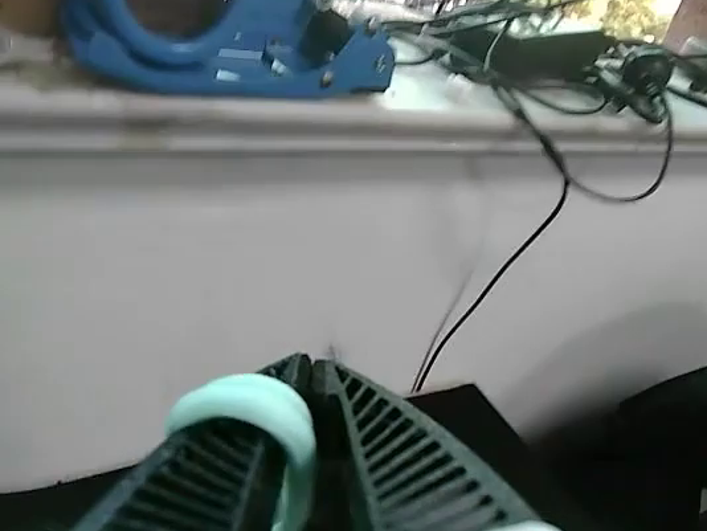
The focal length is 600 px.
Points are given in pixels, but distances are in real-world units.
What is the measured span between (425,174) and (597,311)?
0.350 metres

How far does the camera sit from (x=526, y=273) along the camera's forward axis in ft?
1.898

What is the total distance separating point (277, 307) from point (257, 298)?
0.021m

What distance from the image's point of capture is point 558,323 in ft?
2.163

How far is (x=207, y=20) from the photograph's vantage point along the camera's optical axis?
0.315 meters

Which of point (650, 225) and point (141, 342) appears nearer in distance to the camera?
point (141, 342)

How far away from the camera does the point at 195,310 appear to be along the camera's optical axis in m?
0.415

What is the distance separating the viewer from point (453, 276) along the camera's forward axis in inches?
20.94

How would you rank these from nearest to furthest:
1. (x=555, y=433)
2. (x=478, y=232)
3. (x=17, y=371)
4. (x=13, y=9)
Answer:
(x=13, y=9)
(x=17, y=371)
(x=478, y=232)
(x=555, y=433)

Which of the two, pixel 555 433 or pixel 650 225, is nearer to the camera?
pixel 650 225

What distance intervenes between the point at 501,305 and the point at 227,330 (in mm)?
286

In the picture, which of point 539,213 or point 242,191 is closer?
point 242,191

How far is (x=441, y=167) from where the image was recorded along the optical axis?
0.449 meters

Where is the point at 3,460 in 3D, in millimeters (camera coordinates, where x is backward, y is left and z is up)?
(-402, 234, -130)

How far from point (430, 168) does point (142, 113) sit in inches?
8.42

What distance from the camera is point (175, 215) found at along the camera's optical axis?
37.6 cm

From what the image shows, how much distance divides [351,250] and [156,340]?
0.508 feet

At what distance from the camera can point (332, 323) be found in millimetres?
488

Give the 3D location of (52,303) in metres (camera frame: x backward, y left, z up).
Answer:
(-0.367, 0.183, -0.023)

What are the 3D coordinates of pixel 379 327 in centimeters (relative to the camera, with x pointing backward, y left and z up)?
(-51.7, -2.2, -5.4)

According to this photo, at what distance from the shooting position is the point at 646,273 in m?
0.682

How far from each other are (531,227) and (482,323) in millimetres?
112

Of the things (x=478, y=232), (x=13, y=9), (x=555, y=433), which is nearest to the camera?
(x=13, y=9)
